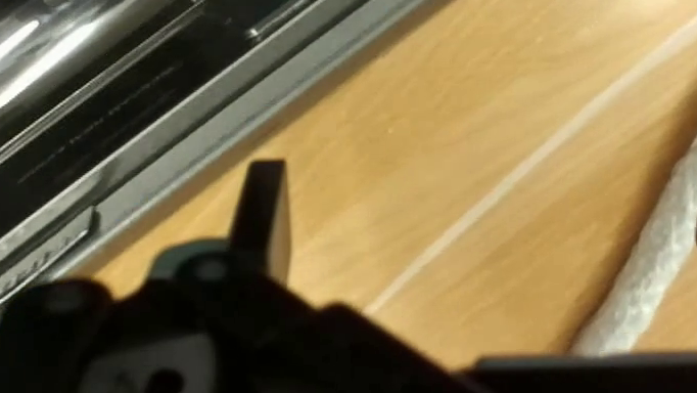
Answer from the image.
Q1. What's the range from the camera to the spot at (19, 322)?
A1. approximately 102 millimetres

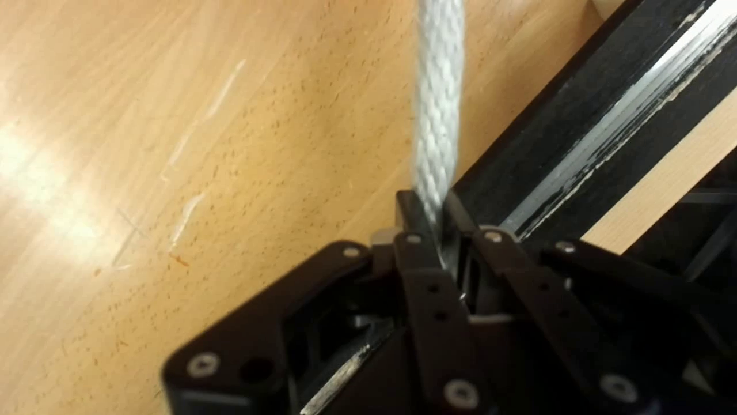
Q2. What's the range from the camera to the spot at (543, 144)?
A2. approximately 189 millimetres

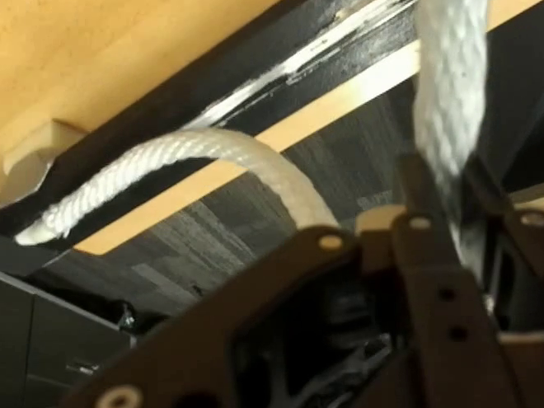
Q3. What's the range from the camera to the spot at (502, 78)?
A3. approximately 1307 millimetres

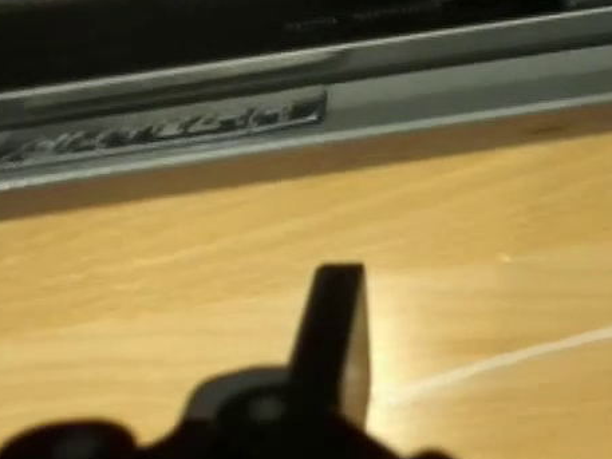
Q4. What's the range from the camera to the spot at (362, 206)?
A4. approximately 253 millimetres

